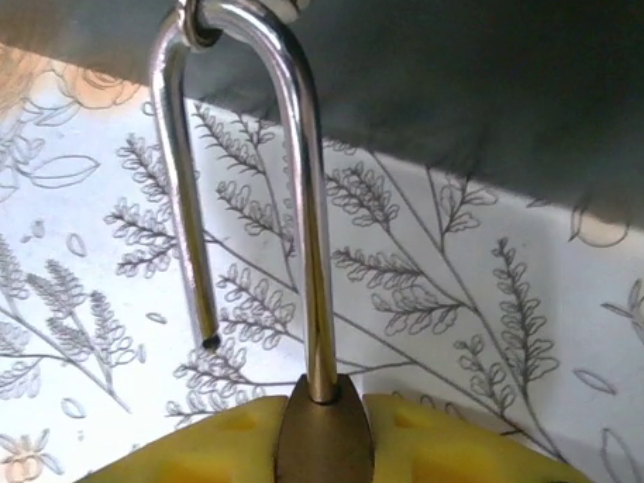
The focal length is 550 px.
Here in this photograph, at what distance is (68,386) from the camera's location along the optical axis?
0.123 meters

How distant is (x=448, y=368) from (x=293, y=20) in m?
0.065

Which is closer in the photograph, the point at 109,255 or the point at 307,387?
the point at 307,387

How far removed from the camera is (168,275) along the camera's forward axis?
121 millimetres

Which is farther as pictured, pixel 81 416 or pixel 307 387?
pixel 81 416

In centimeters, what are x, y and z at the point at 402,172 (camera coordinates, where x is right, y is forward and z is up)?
(1.6, 11.0, 1.4)

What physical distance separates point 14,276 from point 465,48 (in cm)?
12.0

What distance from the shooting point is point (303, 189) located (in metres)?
0.068

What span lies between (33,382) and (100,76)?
77 millimetres

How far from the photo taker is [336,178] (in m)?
0.114

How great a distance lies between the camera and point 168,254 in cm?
12.2

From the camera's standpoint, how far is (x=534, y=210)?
3.96 inches

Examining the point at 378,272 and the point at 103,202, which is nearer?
the point at 378,272

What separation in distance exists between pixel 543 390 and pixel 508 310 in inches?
0.57

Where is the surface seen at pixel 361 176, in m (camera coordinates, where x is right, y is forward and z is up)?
(0.008, 0.112, 0.013)

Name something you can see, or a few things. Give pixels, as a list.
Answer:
- small metal ring [190,16]

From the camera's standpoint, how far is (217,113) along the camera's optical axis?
0.126 m

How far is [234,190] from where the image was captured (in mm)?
120
